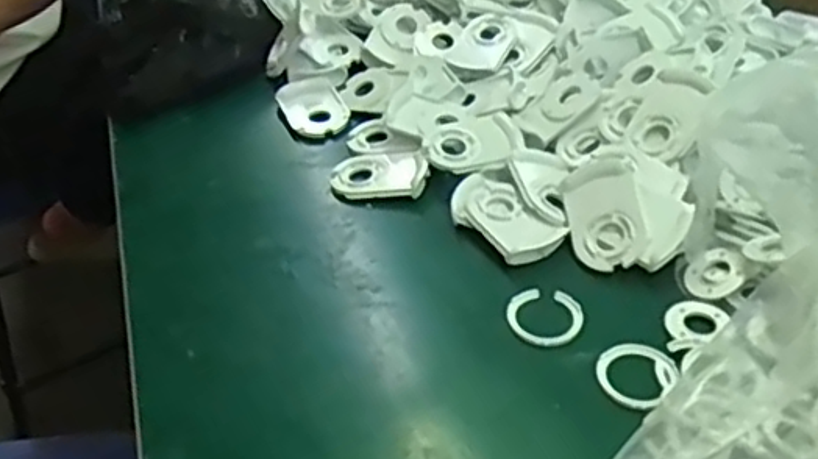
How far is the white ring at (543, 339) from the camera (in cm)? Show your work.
Edge pixels: (505, 316), (584, 316)
True span ≈ 5.6 cm
Apparent span = 584 - 505 = 79 px
Focal length ≈ 870 px
Distance = focal length * true span / apparent span = 870 * 5.6 / 79 = 61.7 cm
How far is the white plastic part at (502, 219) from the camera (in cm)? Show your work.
Edge pixels: (460, 182), (551, 253)
True span ≈ 9.1 cm
Apparent span = sqrt((551 - 460)^2 + (253 - 182)^2) = 115 px
Distance = focal length * true span / apparent span = 870 * 9.1 / 115 = 68.8 cm
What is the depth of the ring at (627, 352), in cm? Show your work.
Edge pixels: (594, 372), (678, 372)
True span ≈ 5.5 cm
Apparent span = 678 - 594 = 84 px
Distance = focal length * true span / apparent span = 870 * 5.5 / 84 = 57.0 cm
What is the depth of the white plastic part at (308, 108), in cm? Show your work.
Edge pixels: (295, 80), (331, 137)
True span ≈ 6.5 cm
Apparent span = sqrt((331 - 295)^2 + (137 - 80)^2) = 67 px
Distance = focal length * true span / apparent span = 870 * 6.5 / 67 = 84.4 cm
